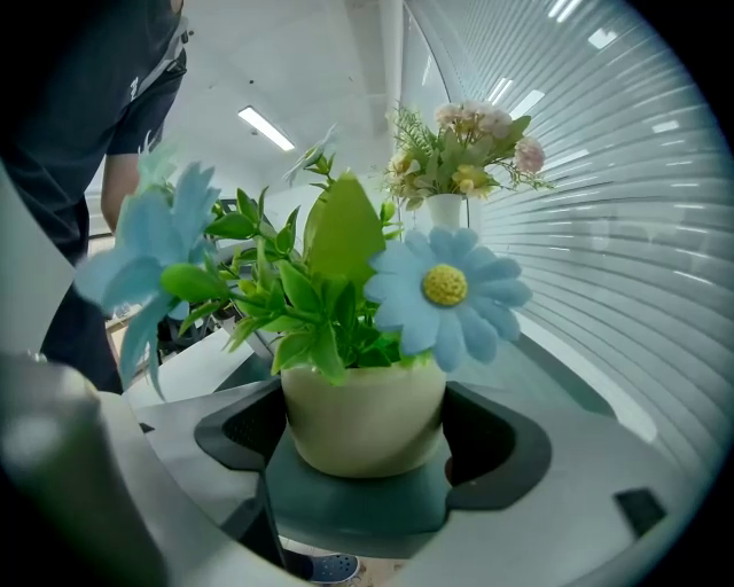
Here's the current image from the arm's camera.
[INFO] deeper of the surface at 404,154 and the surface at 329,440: The surface at 404,154
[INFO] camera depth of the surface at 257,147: 1758 mm
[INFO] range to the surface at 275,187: 2394 mm
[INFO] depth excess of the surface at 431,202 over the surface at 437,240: 140 mm
